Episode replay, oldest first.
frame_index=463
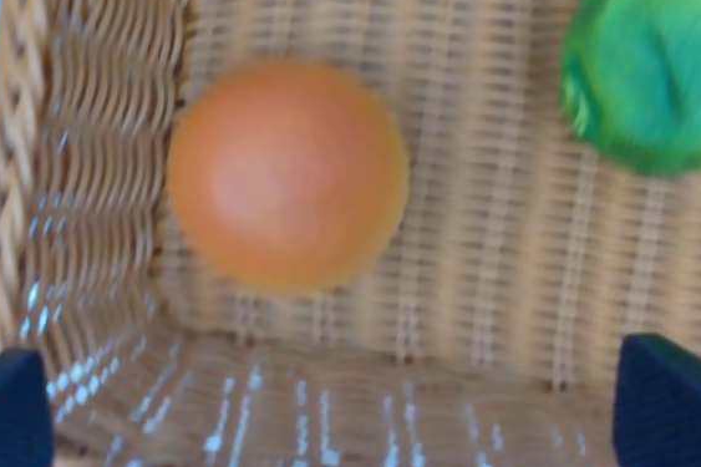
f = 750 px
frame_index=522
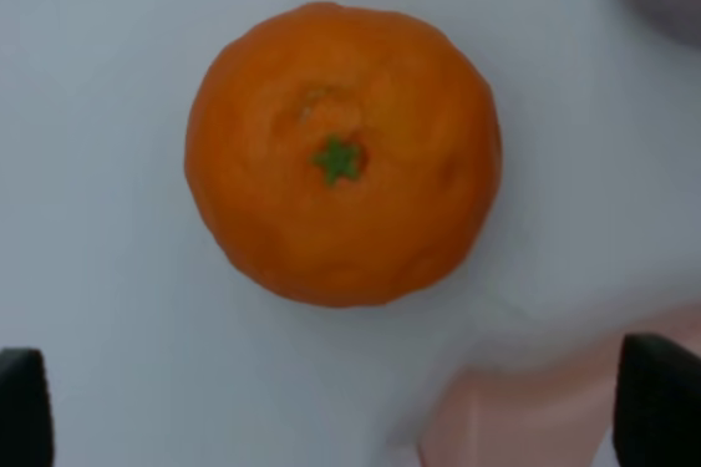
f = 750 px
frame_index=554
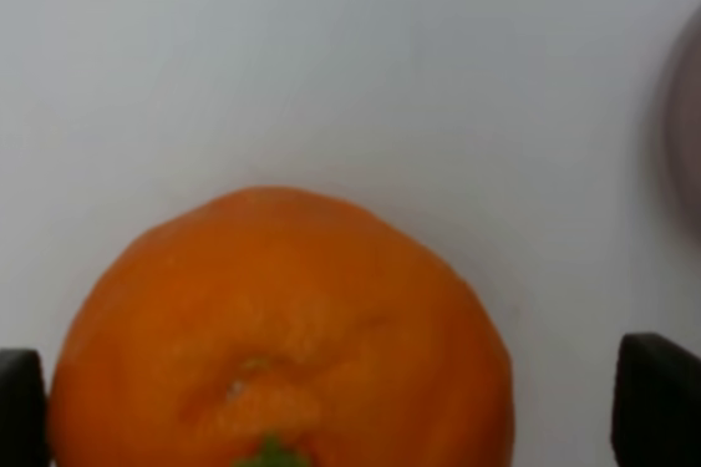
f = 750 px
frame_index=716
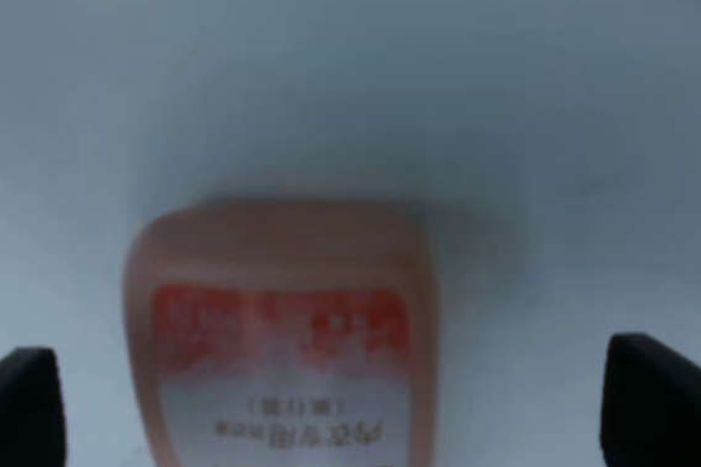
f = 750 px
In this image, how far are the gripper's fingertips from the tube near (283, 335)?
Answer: About 0.5 in.
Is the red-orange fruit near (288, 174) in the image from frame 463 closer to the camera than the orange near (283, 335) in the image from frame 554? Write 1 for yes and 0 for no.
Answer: 0
